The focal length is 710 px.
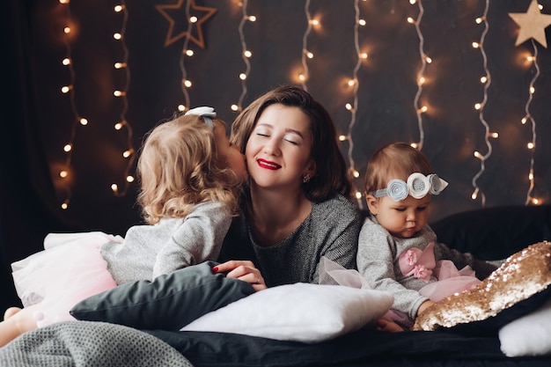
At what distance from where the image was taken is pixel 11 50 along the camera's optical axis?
2988 mm

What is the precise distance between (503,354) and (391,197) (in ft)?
2.17

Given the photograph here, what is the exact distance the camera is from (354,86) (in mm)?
3648

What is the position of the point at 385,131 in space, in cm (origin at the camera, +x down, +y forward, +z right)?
(-27, 367, 57)

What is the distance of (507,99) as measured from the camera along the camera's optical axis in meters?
3.64

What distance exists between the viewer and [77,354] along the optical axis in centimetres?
131

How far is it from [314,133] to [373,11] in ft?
5.25

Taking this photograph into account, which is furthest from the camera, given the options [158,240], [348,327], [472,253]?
[472,253]

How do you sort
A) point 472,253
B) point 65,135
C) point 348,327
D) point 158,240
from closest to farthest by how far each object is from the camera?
1. point 348,327
2. point 158,240
3. point 472,253
4. point 65,135

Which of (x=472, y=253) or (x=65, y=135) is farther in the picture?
(x=65, y=135)

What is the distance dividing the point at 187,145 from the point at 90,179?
5.36 ft

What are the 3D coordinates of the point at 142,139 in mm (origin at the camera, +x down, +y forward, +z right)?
(-226, 3635, -684)

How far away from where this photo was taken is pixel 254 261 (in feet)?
7.43

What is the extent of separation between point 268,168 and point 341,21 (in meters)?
1.72

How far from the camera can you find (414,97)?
3.65 metres

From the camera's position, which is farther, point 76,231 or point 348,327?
point 76,231

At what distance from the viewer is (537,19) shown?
351cm

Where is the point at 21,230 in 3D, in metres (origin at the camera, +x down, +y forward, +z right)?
(0.20, 2.99, -1.07)

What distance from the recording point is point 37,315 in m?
1.94

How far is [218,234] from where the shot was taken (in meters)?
1.95

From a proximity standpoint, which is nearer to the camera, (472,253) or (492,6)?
(472,253)

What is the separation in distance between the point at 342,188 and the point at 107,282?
0.81 meters

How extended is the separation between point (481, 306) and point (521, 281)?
4.2 inches
